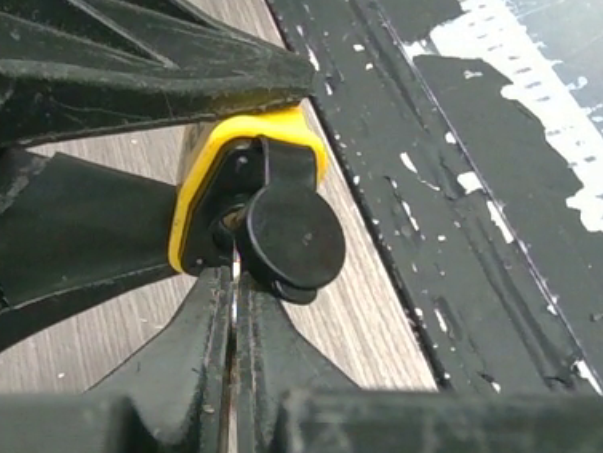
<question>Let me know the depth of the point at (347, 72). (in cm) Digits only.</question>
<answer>41.6</answer>
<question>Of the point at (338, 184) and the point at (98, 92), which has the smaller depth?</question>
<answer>point at (98, 92)</answer>
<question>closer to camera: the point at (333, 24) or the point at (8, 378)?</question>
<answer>point at (8, 378)</answer>
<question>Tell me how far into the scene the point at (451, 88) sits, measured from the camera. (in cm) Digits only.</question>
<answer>39.8</answer>
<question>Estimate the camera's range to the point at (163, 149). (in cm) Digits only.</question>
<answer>40.6</answer>
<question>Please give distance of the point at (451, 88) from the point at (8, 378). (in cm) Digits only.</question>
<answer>28.8</answer>
